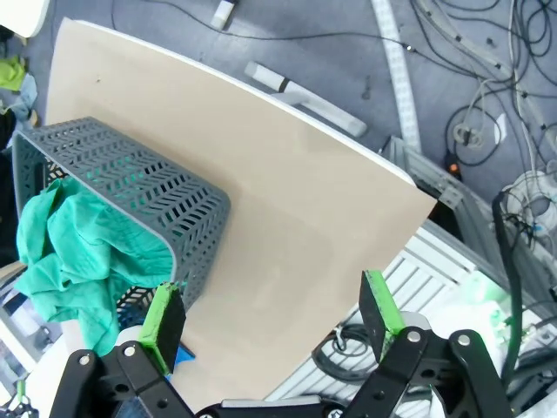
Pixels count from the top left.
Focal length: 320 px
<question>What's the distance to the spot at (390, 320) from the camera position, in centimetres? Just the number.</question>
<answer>9.9</answer>
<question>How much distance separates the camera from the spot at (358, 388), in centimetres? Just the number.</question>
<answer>65.7</answer>
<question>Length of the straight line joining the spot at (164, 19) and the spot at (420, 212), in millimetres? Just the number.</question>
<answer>1421</answer>
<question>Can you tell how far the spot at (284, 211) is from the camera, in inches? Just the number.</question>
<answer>14.0</answer>
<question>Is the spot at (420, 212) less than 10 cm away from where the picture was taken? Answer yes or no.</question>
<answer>No</answer>
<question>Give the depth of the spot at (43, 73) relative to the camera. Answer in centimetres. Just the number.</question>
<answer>155.9</answer>
